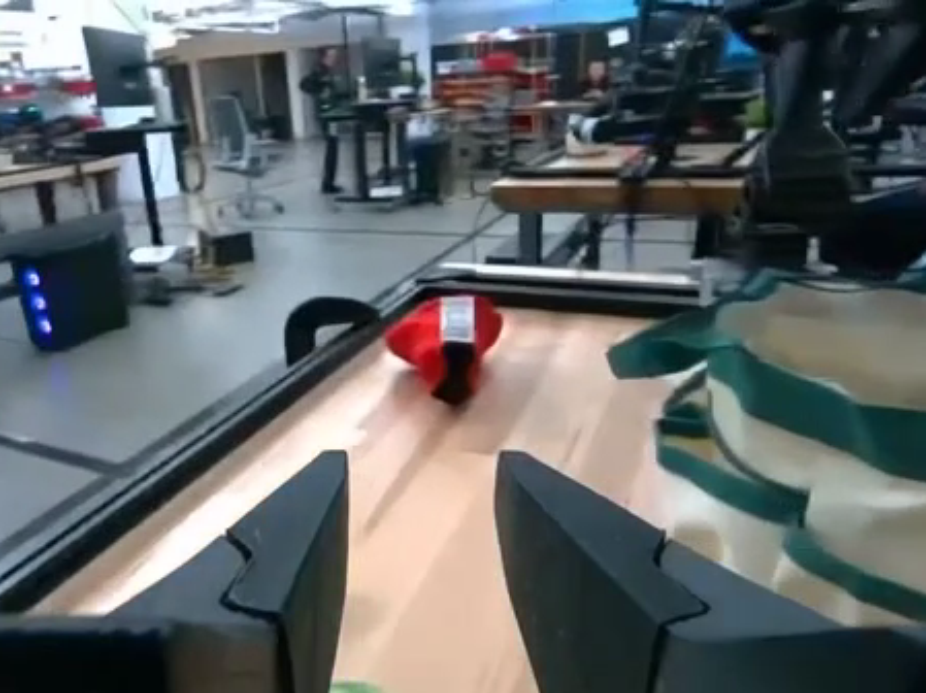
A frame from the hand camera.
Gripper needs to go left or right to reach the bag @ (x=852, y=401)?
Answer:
right
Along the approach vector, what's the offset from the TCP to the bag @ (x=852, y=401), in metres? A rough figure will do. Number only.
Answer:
0.09
